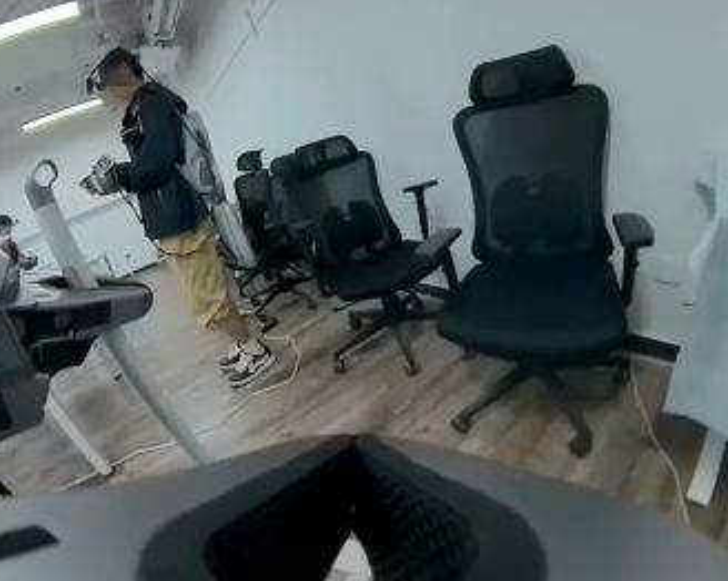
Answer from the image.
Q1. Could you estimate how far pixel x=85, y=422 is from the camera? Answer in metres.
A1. That's 1.62 m.

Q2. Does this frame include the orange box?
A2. no

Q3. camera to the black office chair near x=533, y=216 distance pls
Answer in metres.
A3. 1.04 m.

